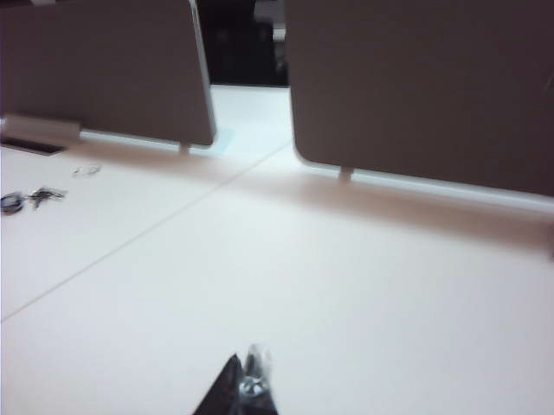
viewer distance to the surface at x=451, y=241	21 inches
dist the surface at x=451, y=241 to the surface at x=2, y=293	23 inches
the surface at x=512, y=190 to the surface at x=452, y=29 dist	10 inches
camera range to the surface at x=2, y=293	19 inches
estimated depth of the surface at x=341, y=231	22 inches
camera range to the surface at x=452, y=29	20 inches
